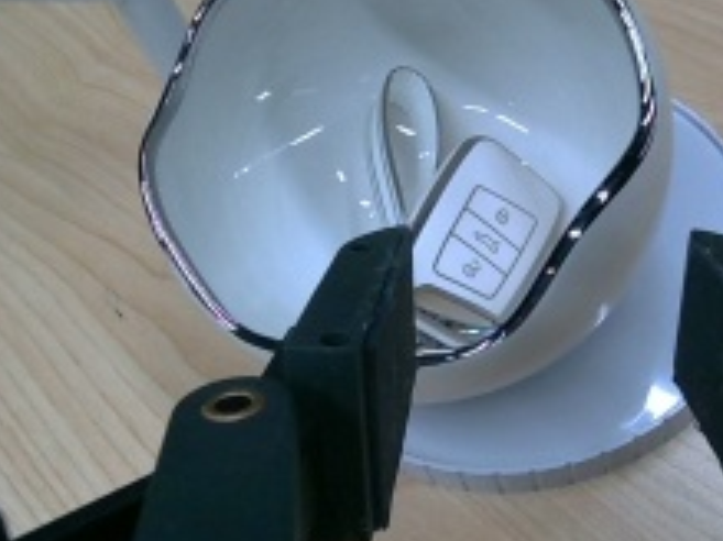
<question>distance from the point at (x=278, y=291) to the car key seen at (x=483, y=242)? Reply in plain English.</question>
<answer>Somewhere around 6 cm.</answer>
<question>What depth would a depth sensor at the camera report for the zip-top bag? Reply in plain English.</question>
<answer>I can't spot any zip-top bag.</answer>
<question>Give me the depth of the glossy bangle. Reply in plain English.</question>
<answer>This image doesn't seem to have a glossy bangle in it.</answer>
